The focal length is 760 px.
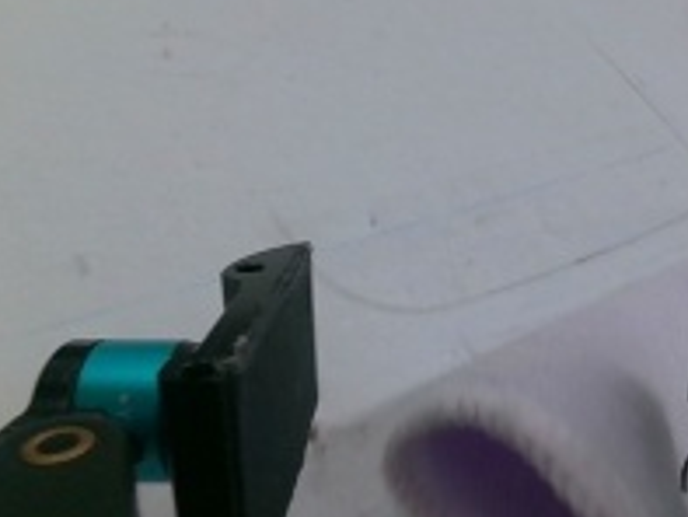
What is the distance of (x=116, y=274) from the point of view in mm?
157

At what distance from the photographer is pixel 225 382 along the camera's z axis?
7.0cm

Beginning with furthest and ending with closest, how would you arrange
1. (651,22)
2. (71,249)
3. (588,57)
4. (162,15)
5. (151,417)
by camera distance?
(651,22), (588,57), (162,15), (71,249), (151,417)

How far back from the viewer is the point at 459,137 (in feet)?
0.691

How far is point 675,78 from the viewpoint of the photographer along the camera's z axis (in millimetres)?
263

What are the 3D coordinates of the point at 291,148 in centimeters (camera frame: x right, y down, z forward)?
(-1.2, -2.7, 19.2)

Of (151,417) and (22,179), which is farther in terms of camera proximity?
(22,179)

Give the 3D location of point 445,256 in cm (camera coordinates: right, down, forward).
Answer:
(2.5, 0.0, 18.2)

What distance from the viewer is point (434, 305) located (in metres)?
0.171

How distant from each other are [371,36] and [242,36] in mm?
40

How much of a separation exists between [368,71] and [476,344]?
92 millimetres

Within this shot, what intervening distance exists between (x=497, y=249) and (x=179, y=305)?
0.078m

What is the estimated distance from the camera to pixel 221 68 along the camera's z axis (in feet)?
0.673

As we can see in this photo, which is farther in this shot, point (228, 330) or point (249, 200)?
point (249, 200)

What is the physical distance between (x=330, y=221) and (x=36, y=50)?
0.083 metres

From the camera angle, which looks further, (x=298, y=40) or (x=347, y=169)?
(x=298, y=40)

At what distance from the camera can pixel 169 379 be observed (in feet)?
0.239

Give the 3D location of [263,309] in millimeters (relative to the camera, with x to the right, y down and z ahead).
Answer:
(-8, 5, 82)

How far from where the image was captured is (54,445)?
0.220 ft

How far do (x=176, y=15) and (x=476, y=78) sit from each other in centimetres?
8.9

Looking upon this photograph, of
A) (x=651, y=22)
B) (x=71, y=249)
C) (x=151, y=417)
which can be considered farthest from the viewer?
(x=651, y=22)

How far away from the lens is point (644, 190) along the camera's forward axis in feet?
0.714

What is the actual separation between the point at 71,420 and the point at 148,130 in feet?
0.407
